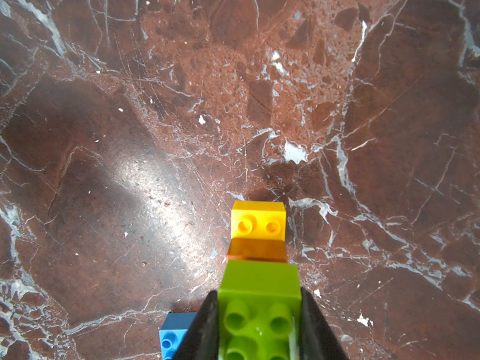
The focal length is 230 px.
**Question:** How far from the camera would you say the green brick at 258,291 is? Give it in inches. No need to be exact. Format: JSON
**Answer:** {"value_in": 3}

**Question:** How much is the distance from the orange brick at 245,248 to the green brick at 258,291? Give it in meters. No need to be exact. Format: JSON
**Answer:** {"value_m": 0.04}

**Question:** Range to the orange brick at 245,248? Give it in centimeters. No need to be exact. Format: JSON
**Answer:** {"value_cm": 12}

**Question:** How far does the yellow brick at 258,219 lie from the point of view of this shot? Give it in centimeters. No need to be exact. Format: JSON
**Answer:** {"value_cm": 13}

